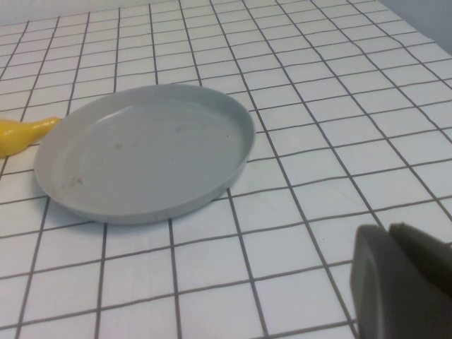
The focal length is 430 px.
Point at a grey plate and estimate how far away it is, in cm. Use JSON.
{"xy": [142, 151], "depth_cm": 40.4}
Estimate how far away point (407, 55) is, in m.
0.537
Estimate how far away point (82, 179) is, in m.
0.376
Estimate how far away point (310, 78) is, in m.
0.509
